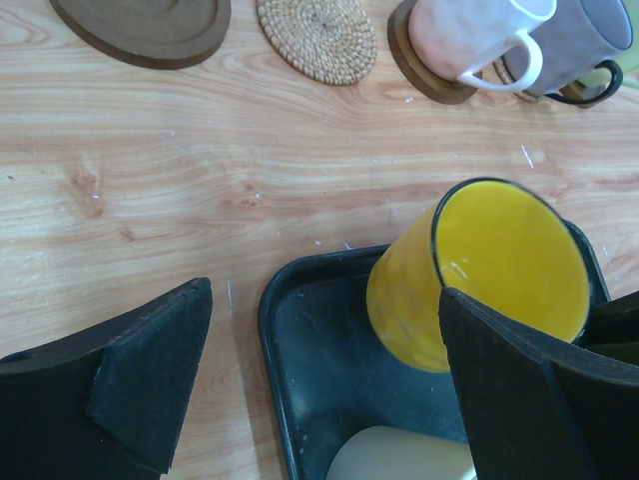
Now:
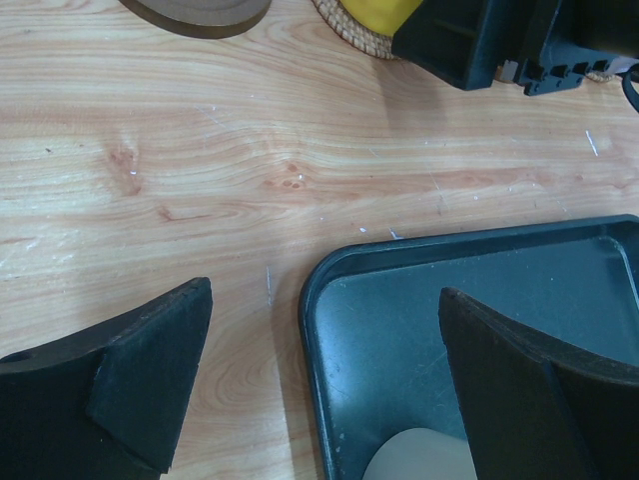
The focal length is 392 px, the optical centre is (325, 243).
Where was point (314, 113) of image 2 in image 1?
[268, 136]
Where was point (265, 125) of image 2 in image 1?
[222, 148]
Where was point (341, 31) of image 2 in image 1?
[292, 60]
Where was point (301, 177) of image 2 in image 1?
[257, 196]
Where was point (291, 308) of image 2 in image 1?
[251, 318]
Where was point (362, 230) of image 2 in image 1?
[318, 243]
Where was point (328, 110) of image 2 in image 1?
[282, 133]
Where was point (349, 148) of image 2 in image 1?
[303, 167]
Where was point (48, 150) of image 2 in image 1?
[10, 177]
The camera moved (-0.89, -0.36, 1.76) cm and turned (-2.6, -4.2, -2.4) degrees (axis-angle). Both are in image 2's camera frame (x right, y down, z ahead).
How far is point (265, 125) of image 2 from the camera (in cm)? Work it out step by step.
Same point in image 1: (222, 148)
Lens distortion: small
Corrected for the turn = (222, 148) rotated by (2.6, 4.2, 2.4) degrees = (256, 127)
Shift in x = 256 - 265 = -9 px, too small to triangulate
Estimated depth: about 23.5 cm
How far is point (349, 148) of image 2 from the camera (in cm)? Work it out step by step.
Same point in image 1: (303, 167)
Lens distortion: small
Corrected for the turn = (303, 167) rotated by (2.6, 4.2, 2.4) degrees = (335, 148)
Shift in x = 335 - 349 = -14 px
Pixels from centre = 335 - 325 = 10 px
Depth = (focal length * move right - pixels from centre * move ahead) / shift = (392 * (-0.89) - 10 * 1.76) / (-14) = (-348.88 - 17.6) / (-14) = -366.48 / (-14) = 26.2 cm
